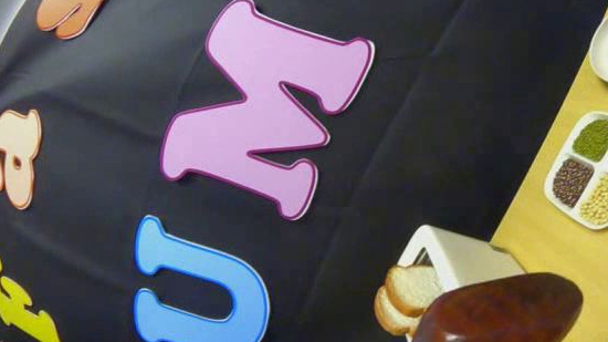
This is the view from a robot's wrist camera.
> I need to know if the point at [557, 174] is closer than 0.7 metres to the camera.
Yes.
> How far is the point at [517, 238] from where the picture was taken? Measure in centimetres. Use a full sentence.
The distance from the camera to the point at [517, 238] is 47 centimetres.
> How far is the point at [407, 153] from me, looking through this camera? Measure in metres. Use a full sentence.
Seen from the camera, the point at [407, 153] lies at a depth of 0.60 metres.
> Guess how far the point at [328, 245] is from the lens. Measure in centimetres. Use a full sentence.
Relative to the camera, the point at [328, 245] sits at a depth of 63 centimetres.
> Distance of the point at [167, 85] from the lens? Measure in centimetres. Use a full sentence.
The point at [167, 85] appears at a camera distance of 61 centimetres.
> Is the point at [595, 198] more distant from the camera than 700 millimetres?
No.
